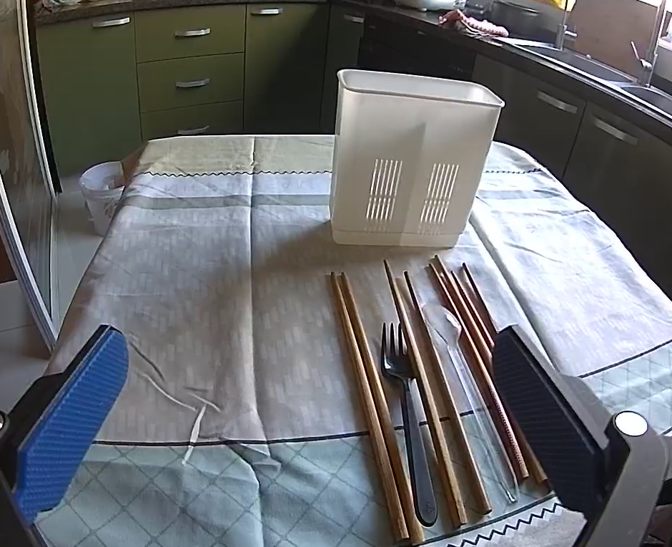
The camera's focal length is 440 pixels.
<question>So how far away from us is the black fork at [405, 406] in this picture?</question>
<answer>29.8 centimetres</answer>
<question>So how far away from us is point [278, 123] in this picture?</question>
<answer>199.6 centimetres</answer>
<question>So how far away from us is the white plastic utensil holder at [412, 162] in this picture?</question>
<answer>37.5 centimetres</answer>
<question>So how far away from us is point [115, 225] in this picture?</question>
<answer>41.1 centimetres</answer>
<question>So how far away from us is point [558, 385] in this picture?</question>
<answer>8.6 centimetres</answer>
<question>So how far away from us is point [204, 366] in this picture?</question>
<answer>30.7 centimetres</answer>
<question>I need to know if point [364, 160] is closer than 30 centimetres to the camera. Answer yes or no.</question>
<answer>no</answer>
